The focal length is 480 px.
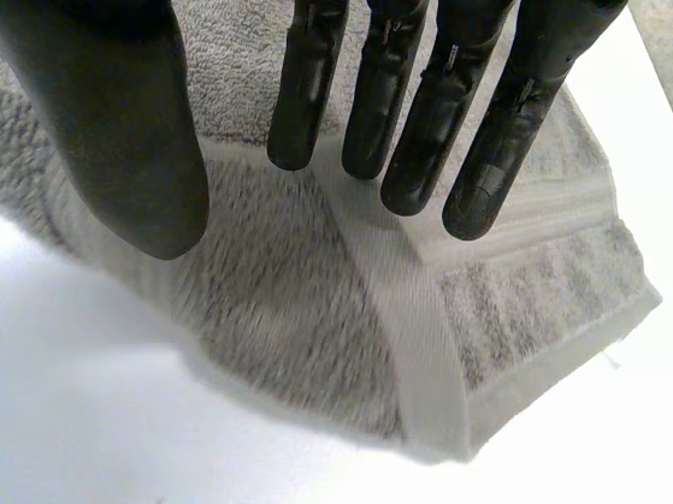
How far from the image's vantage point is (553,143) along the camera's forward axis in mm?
312

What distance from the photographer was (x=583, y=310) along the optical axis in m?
0.27

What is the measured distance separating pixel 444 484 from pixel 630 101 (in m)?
0.46

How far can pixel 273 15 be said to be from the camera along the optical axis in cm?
20.4

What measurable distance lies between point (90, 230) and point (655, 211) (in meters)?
0.45

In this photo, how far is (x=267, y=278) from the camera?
163 millimetres

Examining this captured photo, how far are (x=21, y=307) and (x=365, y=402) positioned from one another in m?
0.11

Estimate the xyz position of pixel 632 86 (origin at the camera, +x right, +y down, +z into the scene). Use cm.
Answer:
(31.6, -17.8, 50.9)

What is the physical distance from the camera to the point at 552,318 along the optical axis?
0.25 m

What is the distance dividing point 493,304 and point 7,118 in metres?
0.20

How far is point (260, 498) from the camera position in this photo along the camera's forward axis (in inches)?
5.51

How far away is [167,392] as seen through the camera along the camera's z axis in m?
0.13

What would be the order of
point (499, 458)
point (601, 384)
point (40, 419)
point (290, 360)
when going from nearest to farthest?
point (40, 419)
point (290, 360)
point (499, 458)
point (601, 384)

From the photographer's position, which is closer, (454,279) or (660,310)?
(454,279)

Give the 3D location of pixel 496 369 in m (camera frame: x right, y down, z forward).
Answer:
(0.070, 0.052, 0.212)

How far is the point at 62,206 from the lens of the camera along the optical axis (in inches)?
5.16

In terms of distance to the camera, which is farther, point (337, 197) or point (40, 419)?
point (337, 197)

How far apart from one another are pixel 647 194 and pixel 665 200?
1.60 inches

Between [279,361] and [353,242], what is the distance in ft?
0.19

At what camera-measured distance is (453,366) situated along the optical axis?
198mm

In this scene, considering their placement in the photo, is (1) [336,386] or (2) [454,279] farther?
(2) [454,279]

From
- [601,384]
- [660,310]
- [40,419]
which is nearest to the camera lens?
[40,419]

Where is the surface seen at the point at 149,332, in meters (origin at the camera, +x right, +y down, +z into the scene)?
(-0.054, 0.023, 0.135)
